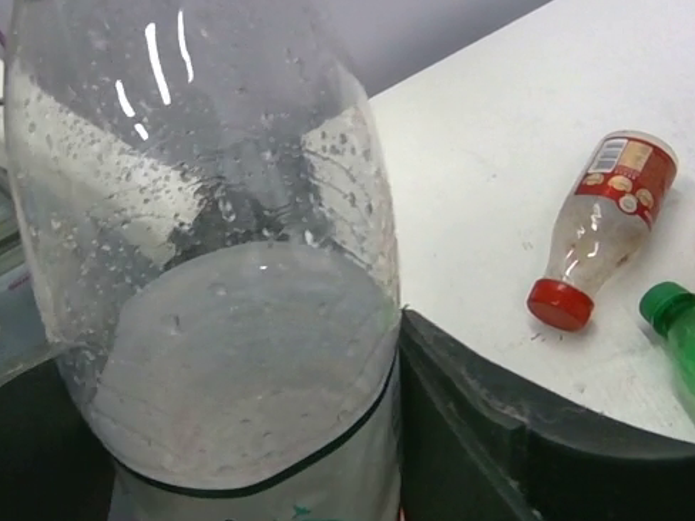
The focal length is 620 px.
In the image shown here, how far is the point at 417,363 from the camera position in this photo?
11.6 cm

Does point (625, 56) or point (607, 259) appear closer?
point (607, 259)

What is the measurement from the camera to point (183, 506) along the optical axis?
0.101 m

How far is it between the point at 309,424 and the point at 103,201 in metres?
0.047

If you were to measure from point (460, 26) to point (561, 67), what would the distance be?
153mm

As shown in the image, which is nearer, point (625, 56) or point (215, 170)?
point (215, 170)

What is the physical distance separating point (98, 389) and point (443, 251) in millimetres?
466

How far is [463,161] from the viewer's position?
59.8 centimetres

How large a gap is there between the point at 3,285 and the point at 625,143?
74.6cm

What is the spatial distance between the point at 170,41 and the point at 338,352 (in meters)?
0.053

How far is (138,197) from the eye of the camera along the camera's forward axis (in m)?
0.086

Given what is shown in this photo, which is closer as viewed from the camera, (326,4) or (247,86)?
(247,86)

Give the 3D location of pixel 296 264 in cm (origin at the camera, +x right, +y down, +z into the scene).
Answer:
(-0.8, 0.1, 9.4)

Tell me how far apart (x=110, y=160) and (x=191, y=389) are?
3.7cm

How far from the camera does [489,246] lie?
52.7cm

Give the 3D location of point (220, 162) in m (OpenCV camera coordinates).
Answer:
(-0.018, -0.014, 0.087)

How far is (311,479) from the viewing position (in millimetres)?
102

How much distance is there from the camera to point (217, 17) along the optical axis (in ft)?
0.277

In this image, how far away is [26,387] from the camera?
0.291 feet

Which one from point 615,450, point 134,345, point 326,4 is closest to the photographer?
point 615,450

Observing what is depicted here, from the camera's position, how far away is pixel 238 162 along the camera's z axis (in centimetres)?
8.8

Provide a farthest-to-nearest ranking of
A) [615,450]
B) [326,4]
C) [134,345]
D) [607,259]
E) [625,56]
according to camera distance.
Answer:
[326,4] → [625,56] → [607,259] → [134,345] → [615,450]

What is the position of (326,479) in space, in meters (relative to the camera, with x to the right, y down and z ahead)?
(-0.004, 0.036, 0.103)
